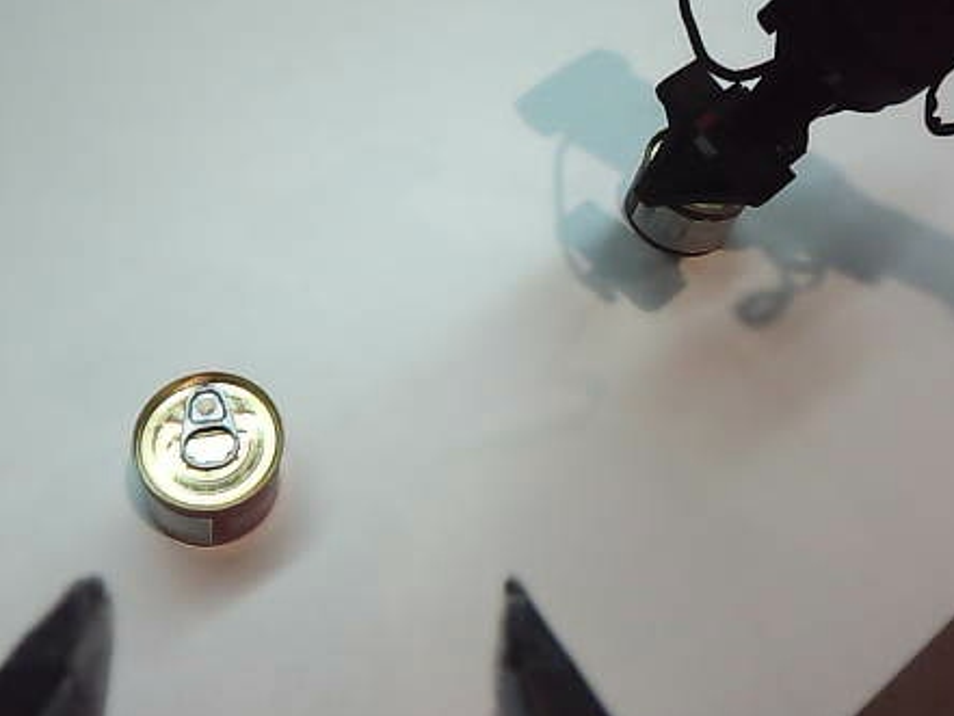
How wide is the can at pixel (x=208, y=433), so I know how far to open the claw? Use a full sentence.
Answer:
For the can at pixel (x=208, y=433), the width is 0.051 meters.
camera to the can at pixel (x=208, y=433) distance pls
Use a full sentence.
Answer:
The estimated depth of the can at pixel (x=208, y=433) from the camera is 0.358 meters.
